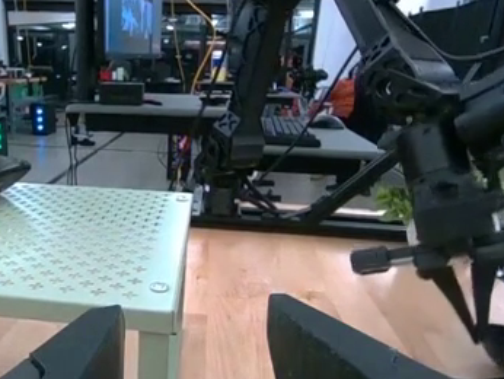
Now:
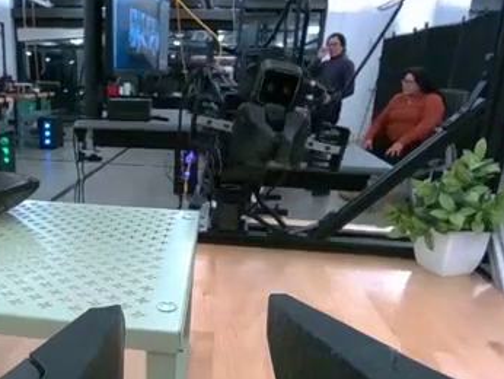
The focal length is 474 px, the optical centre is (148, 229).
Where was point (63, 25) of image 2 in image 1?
[54, 9]
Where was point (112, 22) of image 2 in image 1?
[104, 5]
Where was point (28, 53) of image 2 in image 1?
[19, 37]
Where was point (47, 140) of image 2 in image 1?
[39, 126]
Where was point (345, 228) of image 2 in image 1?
[338, 212]
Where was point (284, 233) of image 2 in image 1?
[277, 217]
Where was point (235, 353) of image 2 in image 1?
[228, 335]
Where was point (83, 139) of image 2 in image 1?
[76, 123]
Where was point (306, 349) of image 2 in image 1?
on the gripper
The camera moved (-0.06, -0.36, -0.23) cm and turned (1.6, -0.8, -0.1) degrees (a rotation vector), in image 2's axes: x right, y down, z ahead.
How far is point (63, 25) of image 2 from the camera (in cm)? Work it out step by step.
In image 1: (54, 9)
Lens distortion: small
With the camera's turn undone = (54, 9) rotated by (-1.6, 0.8, 0.1) degrees = (62, 25)
Parallax in x = 62 - 63 = -1 px, too small to triangulate
Estimated depth: about 461.3 cm
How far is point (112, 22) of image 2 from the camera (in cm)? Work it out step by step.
In image 1: (104, 5)
Lens distortion: small
With the camera's turn undone = (104, 5) rotated by (-1.6, 0.8, 0.1) degrees = (112, 21)
Parallax in y = 21 - 22 = -1 px, too small to triangulate
Estimated depth: about 110.4 cm
